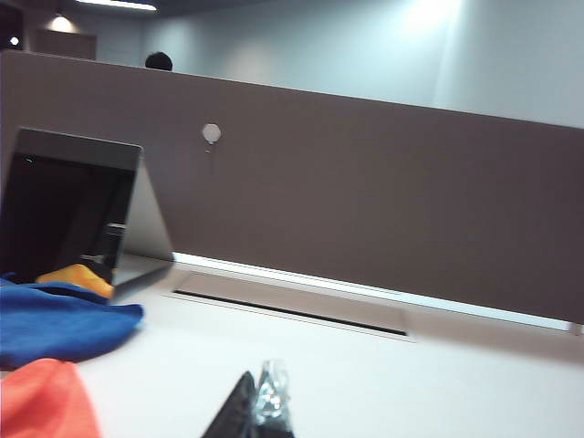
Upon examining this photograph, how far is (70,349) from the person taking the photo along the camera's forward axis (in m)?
0.445

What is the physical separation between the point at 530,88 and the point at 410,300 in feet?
6.283

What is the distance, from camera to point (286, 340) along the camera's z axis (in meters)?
0.556

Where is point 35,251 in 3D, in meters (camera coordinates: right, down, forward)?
(-0.385, 0.049, 0.612)

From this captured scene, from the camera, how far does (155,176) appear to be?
74.9cm

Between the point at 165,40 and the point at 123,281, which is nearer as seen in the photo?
the point at 123,281

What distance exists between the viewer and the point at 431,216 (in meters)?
0.708

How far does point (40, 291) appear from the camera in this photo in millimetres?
543

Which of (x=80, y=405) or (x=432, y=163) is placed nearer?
(x=80, y=405)

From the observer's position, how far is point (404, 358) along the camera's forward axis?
1.830 feet

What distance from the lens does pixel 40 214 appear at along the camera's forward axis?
60.9 centimetres

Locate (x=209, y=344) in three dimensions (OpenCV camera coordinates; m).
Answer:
(-0.110, 0.159, 0.521)

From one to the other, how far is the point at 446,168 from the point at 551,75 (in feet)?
5.667

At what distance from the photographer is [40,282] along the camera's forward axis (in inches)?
24.06

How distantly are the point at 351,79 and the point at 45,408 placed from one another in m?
3.922

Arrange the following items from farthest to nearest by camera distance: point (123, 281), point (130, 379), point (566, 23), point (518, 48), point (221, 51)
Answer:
1. point (221, 51)
2. point (518, 48)
3. point (566, 23)
4. point (123, 281)
5. point (130, 379)

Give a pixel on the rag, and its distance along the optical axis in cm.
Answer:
[77, 275], 60.4 cm

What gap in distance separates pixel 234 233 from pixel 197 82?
0.267 metres
